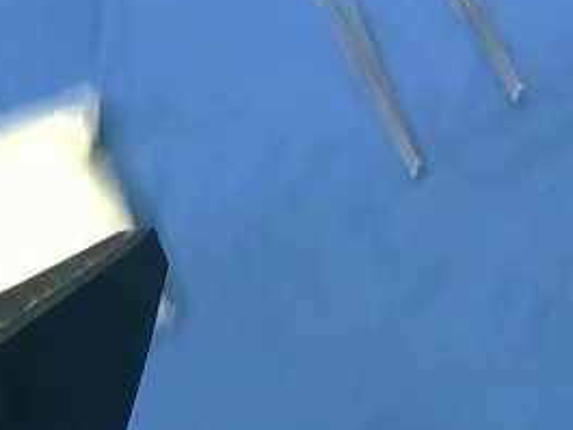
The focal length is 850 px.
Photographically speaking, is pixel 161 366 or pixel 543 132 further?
pixel 161 366

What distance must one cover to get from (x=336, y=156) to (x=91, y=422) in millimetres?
235

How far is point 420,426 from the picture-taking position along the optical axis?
31.6 cm

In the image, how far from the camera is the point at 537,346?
30.3 cm

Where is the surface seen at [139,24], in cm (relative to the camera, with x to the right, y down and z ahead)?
(-6.9, -9.1, 41.5)

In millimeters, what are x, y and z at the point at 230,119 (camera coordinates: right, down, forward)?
(-24, -42, 380)

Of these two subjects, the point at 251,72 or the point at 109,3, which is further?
the point at 109,3

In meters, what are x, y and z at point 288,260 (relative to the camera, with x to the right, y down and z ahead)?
(0.002, 0.018, 0.353)

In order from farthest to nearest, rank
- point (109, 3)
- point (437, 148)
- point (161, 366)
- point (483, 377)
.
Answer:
point (109, 3) → point (161, 366) → point (437, 148) → point (483, 377)

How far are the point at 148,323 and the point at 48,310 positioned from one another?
3.8 centimetres

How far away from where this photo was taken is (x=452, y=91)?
0.338m

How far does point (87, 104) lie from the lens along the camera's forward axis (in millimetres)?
395

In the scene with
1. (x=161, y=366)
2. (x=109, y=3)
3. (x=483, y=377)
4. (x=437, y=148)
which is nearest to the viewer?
(x=483, y=377)

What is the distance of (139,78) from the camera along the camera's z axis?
407mm

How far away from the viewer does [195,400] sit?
0.357 meters

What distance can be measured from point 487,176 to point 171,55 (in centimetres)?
16.4

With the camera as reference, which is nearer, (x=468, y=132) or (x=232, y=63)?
(x=468, y=132)

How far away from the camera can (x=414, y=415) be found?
0.317m

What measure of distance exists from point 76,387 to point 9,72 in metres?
0.346

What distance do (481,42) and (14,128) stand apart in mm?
209

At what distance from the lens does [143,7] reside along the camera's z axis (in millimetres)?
416

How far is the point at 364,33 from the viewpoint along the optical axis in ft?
1.187

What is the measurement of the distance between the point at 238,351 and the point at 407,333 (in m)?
0.070
